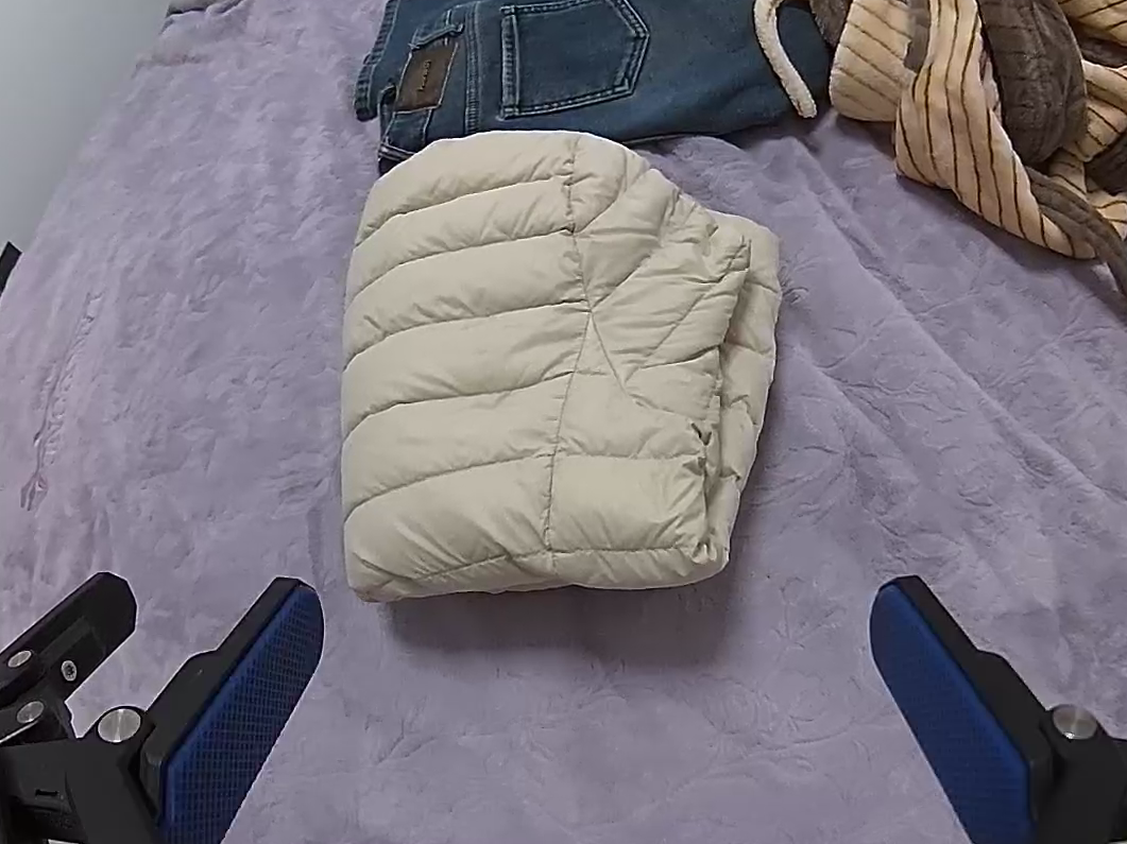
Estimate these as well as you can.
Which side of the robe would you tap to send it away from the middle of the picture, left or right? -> left
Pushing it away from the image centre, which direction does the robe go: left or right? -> right
